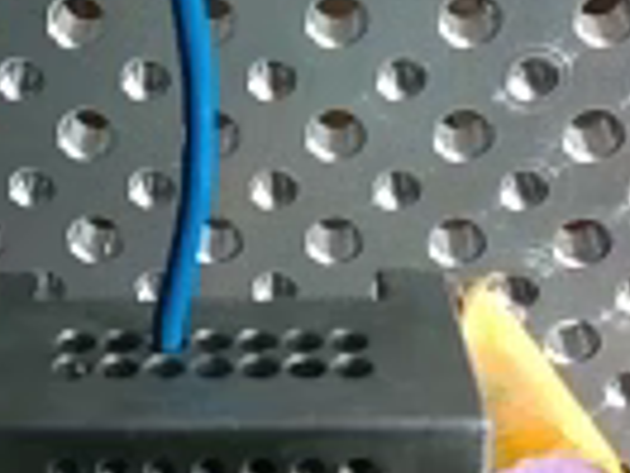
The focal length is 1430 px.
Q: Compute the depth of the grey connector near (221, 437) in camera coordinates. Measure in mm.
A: 107 mm.
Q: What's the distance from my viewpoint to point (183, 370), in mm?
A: 114 mm.
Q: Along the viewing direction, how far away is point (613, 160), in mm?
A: 233 mm.
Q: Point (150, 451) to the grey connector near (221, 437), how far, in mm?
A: 5 mm.
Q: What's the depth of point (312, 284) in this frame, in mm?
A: 246 mm.
